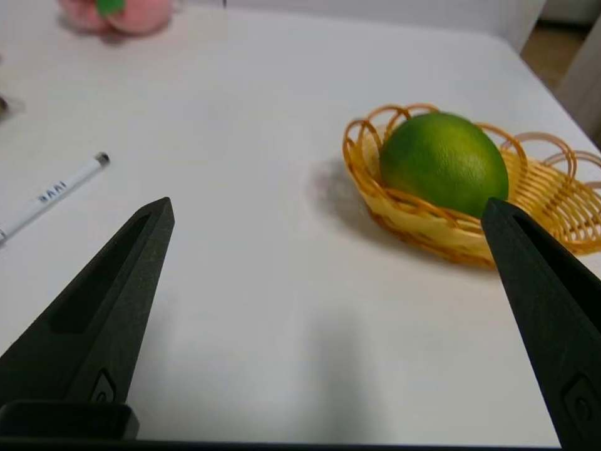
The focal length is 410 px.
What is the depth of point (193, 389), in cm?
20.7
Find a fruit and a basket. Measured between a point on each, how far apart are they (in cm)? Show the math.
Fruit: at (444, 161), depth ≈ 23.3 cm
Basket: at (570, 193), depth ≈ 24.8 cm
Gap across the image ≈ 8.6 cm
Depth gap = 24.8 - 23.3 = 1.5 cm
Distance = sqrt(gap across the image^2 + depth gap^2) = sqrt(8.6^2 + 1.5^2) = 8.7 cm
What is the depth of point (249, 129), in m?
0.362
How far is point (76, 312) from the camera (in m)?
0.080
